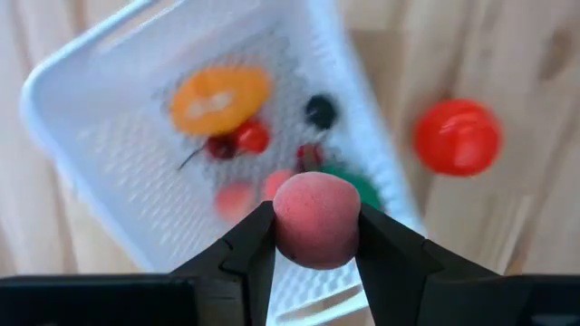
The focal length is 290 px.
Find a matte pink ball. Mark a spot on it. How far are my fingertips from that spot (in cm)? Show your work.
Where the fingertips would meet: at (319, 217), depth ≈ 11.0 cm
Matte pink ball: at (317, 199), depth ≈ 9.0 cm
Forward = object depth − fingertip depth = 9.0 − 11.0 = -2.0 cm
Right of the fingertips ≈ -0.2 cm
Down from the fingertips ≈ -0.9 cm
Total distance = √(forward² + right² + down²) = √((-2.0)² + (-0.2)² + (-0.9)²) = 2.2 cm
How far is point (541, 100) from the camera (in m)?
0.21
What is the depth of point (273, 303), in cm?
20.0
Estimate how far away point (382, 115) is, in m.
0.22
